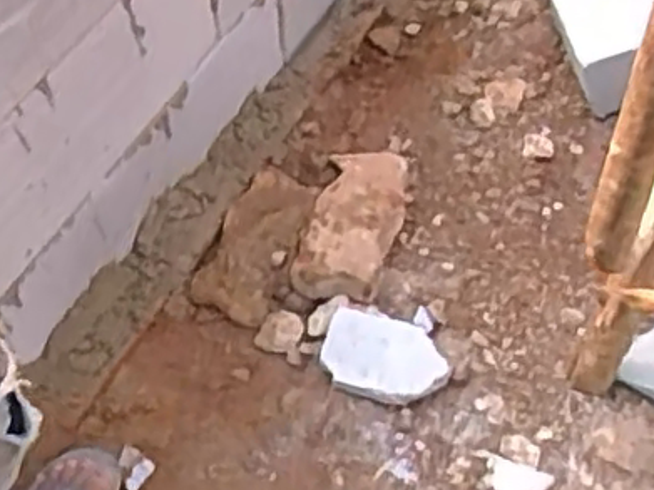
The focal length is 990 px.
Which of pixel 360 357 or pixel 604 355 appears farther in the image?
pixel 360 357

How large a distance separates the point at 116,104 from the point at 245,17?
0.946 ft

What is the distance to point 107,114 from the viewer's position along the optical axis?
1161mm

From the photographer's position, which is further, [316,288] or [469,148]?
[469,148]

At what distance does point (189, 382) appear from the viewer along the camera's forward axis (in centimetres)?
130.6

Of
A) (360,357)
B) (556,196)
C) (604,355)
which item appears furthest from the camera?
(556,196)

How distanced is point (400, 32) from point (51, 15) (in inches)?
30.63

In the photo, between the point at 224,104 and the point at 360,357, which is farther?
the point at 224,104

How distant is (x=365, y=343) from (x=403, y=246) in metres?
0.185

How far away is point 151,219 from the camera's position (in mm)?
1375

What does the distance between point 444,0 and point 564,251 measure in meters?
0.617

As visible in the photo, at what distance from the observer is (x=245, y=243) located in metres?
1.378

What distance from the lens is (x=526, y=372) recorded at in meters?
1.200

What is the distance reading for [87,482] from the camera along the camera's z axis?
46.33 inches

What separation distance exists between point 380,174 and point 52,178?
450mm

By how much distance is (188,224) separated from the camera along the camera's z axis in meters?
1.388

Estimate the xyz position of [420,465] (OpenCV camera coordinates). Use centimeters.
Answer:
(10.7, 25.4, 114.6)

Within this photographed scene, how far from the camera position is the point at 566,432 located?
1.138 metres

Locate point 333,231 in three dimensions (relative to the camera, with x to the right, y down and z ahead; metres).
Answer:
(0.009, -0.018, 1.300)

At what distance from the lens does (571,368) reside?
117.9 cm

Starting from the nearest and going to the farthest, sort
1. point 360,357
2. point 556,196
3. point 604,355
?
1. point 604,355
2. point 360,357
3. point 556,196

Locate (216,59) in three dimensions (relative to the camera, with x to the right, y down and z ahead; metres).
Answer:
(-0.150, -0.252, 1.343)

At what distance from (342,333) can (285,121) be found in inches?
16.14
